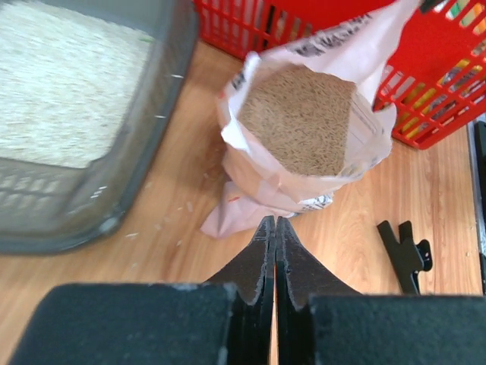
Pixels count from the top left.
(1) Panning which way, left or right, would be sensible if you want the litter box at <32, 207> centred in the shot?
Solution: left
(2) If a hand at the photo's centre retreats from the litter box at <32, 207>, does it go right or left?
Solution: right
